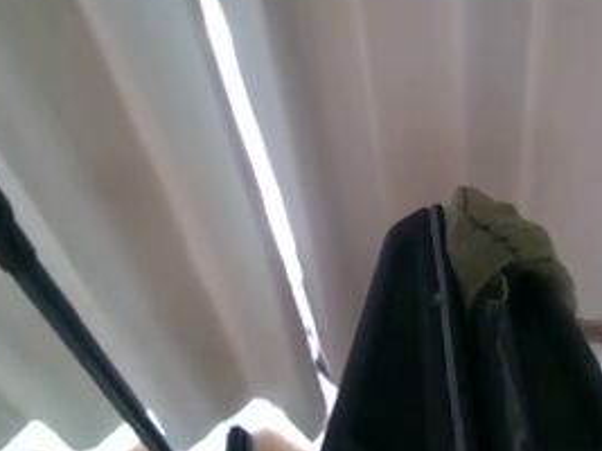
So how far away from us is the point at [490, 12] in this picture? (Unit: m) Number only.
0.638
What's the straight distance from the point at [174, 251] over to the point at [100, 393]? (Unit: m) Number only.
0.383
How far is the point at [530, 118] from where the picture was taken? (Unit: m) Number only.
0.767
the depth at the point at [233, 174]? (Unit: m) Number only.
0.751
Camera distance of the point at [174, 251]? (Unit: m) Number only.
0.947
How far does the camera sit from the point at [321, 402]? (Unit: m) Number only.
1.147
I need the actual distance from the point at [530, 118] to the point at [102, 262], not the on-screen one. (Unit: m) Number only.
0.498
